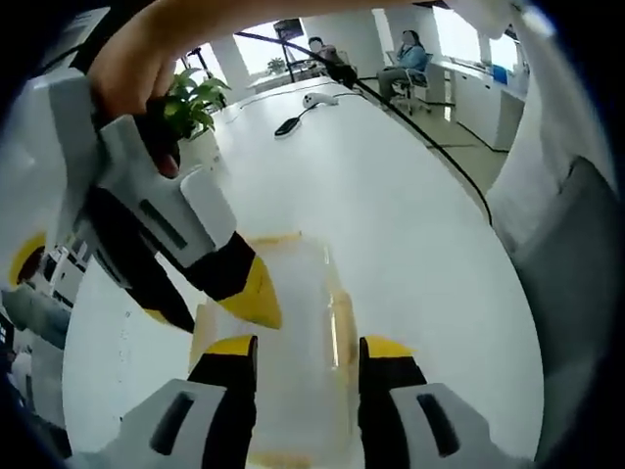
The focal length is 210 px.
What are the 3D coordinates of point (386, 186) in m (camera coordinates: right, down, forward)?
(0.111, -0.073, 0.293)

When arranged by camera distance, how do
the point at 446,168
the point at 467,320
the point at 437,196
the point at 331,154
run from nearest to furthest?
the point at 467,320 → the point at 437,196 → the point at 446,168 → the point at 331,154

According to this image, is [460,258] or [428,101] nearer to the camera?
[460,258]

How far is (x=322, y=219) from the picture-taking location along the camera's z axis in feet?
0.914

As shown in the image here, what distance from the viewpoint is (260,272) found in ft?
0.302

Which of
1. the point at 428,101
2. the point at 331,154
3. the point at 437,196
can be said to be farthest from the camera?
the point at 428,101

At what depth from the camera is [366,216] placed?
0.866ft

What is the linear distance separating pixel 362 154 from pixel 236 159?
1.061 feet

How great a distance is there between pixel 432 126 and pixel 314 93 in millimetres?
2070

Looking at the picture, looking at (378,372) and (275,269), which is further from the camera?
(275,269)

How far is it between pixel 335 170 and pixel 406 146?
0.522 ft

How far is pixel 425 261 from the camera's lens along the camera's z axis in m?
0.203

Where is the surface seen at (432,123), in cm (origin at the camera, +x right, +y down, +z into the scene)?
(146.4, -136.2, 195.5)

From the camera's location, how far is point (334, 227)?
0.870ft

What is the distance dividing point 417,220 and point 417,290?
3.75 inches

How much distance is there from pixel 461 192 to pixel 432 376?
25.6cm

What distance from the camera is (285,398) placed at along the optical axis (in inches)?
5.84

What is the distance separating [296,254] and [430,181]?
0.232 m

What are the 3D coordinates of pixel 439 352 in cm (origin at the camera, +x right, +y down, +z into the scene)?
(11.8, 10.8, 14.1)

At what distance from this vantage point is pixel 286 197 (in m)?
0.330

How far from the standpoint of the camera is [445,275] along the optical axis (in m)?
0.187

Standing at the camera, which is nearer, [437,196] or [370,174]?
[437,196]

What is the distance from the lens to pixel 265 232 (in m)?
0.290
